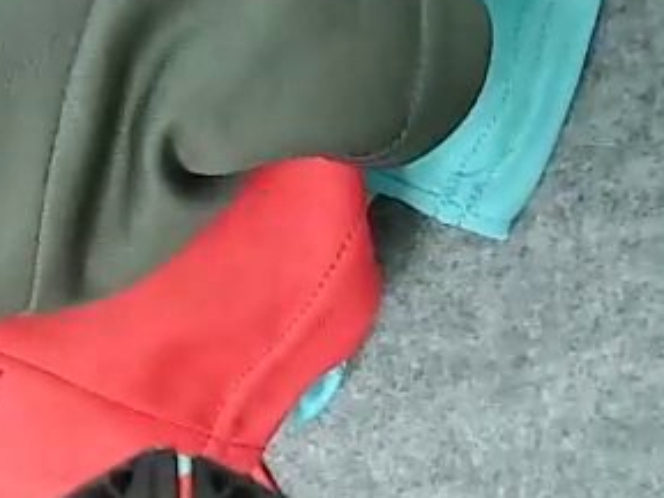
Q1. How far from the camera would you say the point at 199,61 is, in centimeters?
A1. 18.4 cm

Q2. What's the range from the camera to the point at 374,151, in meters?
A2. 0.195 m

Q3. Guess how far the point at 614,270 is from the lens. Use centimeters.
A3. 25.9 cm

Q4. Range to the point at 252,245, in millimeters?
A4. 211 mm

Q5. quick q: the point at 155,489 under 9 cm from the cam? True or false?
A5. false

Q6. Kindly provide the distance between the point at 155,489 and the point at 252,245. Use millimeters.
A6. 93 mm

